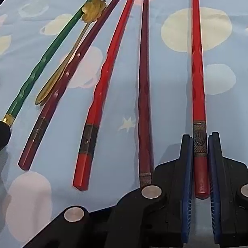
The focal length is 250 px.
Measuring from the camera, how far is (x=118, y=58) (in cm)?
18.1

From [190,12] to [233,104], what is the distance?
3.62 inches

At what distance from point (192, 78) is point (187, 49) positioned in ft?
0.092

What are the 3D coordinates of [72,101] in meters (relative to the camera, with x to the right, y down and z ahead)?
(-0.037, -0.015, 0.178)

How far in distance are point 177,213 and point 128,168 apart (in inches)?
2.72

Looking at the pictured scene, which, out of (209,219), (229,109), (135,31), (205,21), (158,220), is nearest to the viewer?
(158,220)

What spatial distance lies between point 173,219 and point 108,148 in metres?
0.084

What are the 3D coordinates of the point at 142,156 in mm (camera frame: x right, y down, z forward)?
(9, 17, 134)

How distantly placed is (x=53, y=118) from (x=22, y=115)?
0.036m

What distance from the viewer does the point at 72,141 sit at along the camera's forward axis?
161 mm

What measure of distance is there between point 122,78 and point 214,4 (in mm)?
95

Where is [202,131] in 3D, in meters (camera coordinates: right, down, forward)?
(0.040, 0.004, 0.124)

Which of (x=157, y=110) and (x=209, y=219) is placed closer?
(x=209, y=219)

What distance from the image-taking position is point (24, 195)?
157 mm

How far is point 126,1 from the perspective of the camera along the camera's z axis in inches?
8.55

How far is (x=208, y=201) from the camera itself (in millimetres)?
111

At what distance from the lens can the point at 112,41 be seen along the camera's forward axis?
18.4cm

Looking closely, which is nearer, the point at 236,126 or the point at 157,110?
the point at 236,126

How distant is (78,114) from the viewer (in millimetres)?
170

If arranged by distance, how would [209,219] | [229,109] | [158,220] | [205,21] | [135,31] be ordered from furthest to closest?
[135,31]
[205,21]
[229,109]
[209,219]
[158,220]

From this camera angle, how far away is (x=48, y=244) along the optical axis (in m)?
0.061

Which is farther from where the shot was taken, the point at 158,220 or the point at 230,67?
the point at 230,67

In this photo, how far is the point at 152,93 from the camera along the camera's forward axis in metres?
0.154
